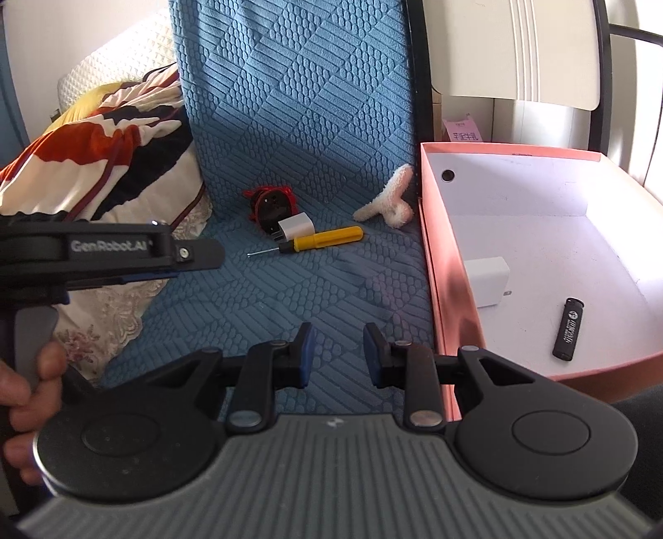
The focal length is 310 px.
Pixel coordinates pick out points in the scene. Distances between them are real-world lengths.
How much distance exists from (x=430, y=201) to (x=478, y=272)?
0.101m

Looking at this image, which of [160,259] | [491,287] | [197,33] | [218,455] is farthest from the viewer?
[197,33]

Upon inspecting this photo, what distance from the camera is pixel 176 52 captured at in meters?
0.356

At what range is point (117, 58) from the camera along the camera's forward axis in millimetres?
1093

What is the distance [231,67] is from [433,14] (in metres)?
0.294

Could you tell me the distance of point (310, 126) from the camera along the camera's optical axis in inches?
16.49

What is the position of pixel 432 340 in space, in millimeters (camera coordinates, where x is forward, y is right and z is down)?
(278, 93, 84)

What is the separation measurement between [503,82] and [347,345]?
39.3 cm

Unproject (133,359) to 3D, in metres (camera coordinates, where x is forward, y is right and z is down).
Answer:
(0.288, -0.240, 0.125)

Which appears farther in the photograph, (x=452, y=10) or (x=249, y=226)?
(x=249, y=226)

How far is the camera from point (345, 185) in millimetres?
466

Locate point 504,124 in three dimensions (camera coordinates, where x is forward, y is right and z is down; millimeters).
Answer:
(1118, 743, -573)

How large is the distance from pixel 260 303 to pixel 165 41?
1.507m

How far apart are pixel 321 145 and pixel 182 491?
1.468ft

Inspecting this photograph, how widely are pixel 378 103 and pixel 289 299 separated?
281mm

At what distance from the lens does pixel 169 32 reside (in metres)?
1.029

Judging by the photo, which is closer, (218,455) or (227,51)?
(218,455)

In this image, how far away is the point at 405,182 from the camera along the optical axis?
0.405 m

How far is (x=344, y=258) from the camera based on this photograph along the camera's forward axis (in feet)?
1.263

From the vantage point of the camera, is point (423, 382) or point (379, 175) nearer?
point (423, 382)

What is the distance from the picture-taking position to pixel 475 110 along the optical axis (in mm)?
1243

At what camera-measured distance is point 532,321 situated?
10.60 inches

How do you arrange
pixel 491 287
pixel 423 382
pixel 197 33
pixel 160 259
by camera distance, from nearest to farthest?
pixel 423 382 < pixel 160 259 < pixel 491 287 < pixel 197 33
